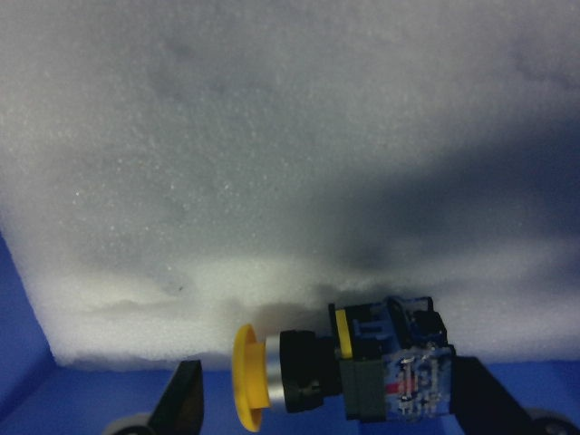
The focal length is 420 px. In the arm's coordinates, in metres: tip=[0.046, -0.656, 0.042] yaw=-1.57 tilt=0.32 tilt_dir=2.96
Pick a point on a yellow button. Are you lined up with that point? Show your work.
Yellow button: pixel (345, 375)
Where the gripper would land: (325, 369)
Gap right in the image ≈ 0.007 m
Gap up in the image ≈ 0.008 m
Image right, in the arm's axes = (cos(yaw), sin(yaw)) = (cos(-1.57), sin(-1.57)) = (0.001, -1.000)
Image up, in the arm's axes = (-sin(yaw), cos(yaw)) = (1.000, 0.001)
Move = gap right × image right + gap up × image up = 0.007 × (0.001, -1.000) + 0.008 × (1.000, 0.001) = (0.008, -0.007) m
Target = tip + move = (0.046, -0.656) + (0.008, -0.007) = (0.054, -0.663) m
Length of the move = √(0.008² + (-0.007)²) = 0.011 m
Lined up (within 0.02 m)? 0.011 < 0.02, so yes
